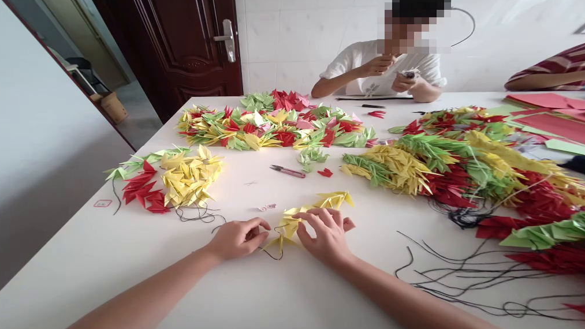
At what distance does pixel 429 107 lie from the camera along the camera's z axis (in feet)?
3.264

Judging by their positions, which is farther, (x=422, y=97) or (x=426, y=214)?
(x=422, y=97)

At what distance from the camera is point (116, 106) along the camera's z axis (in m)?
2.163

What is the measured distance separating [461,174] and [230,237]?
0.512 m

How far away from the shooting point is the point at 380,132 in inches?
30.29

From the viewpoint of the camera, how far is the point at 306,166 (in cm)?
54.0

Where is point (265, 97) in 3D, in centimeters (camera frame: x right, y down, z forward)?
(-13.6, -42.3, 87.3)

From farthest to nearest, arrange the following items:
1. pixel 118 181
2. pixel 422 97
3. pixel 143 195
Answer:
pixel 422 97 → pixel 118 181 → pixel 143 195

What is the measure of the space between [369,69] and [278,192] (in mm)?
684

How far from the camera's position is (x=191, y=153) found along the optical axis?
54.5 cm

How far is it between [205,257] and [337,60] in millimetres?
1137

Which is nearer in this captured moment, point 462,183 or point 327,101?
point 462,183

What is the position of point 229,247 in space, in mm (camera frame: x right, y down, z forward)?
(-107, 186, 290)

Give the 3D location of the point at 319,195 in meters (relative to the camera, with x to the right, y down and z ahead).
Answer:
(0.059, 0.099, 0.457)

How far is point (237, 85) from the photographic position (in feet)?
5.564

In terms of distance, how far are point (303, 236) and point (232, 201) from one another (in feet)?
0.620

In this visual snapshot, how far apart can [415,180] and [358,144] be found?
0.780ft

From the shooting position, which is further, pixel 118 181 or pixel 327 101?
pixel 327 101

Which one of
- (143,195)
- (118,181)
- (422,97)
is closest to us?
(143,195)

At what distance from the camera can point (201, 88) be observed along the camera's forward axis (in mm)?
1636

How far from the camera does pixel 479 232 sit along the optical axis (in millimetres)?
457

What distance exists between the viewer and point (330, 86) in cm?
95.7

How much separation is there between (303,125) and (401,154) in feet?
1.050
